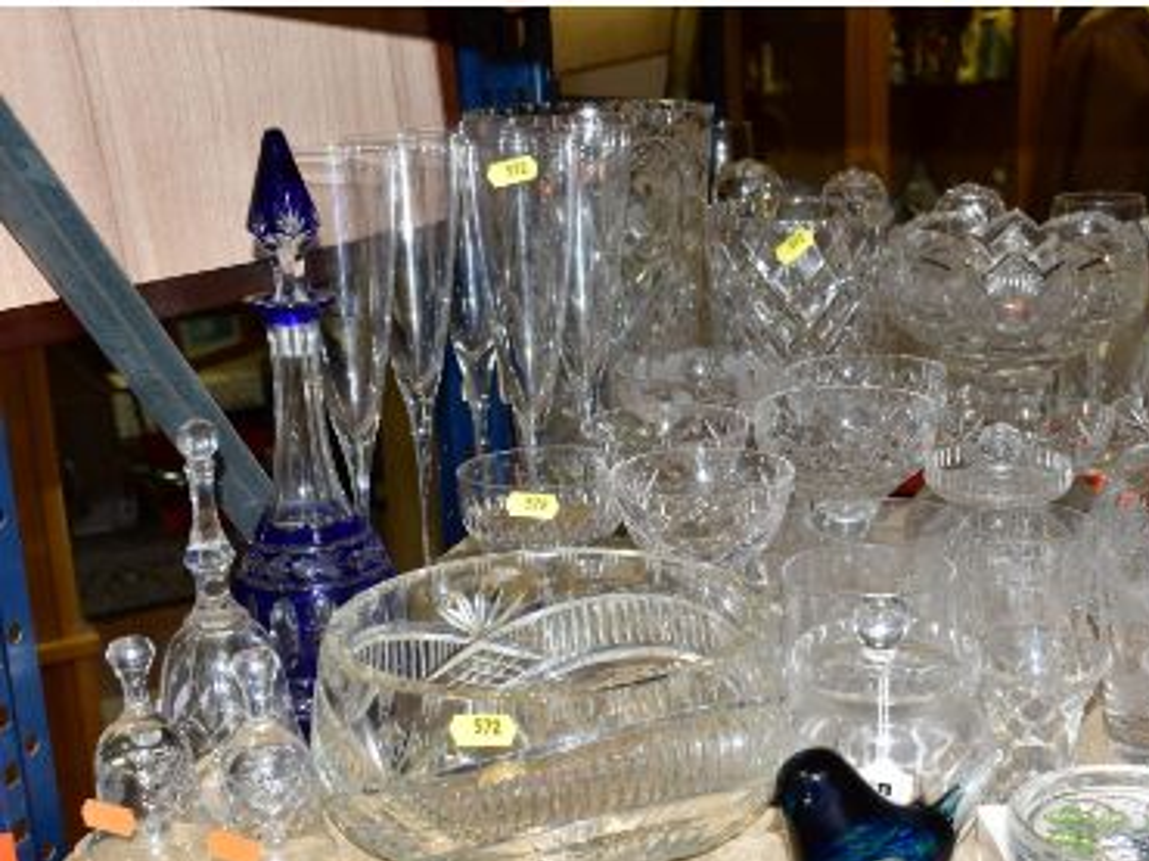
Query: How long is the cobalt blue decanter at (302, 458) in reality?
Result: about 34 cm
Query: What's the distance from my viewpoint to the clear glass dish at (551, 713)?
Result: about 119 cm
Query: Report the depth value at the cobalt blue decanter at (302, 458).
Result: about 139 cm
